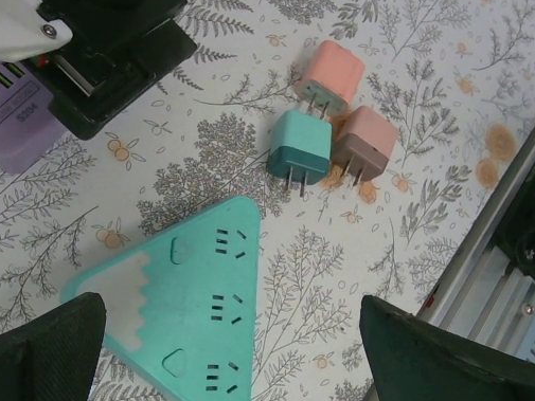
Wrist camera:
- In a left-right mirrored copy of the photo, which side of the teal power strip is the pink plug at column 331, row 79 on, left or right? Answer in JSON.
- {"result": "left"}
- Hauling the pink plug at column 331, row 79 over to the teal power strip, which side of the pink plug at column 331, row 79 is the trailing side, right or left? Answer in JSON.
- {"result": "right"}
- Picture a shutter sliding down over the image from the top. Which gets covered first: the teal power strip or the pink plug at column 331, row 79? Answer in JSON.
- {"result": "the pink plug"}
